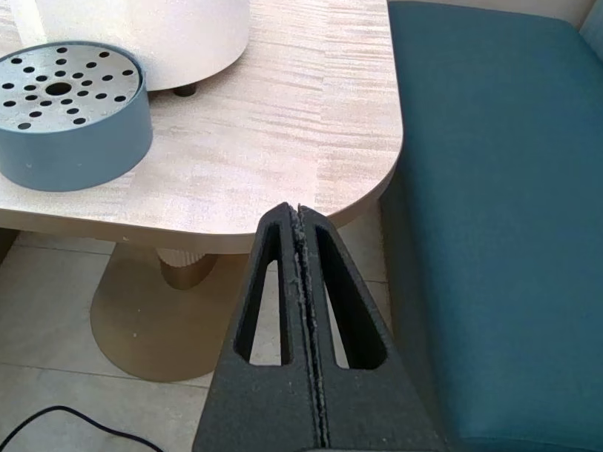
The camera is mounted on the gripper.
What's the range from the camera to the surface at <158, 204> (centimeters)? A rough figure will do.
32
How far does the camera sit from the drip tray at <61, 115> (centimeters)? A rough figure will do.
30
Any idea how far the drip tray at <61, 115> is from the surface at <158, 204> (centimeters)? A rough figure will do.
9
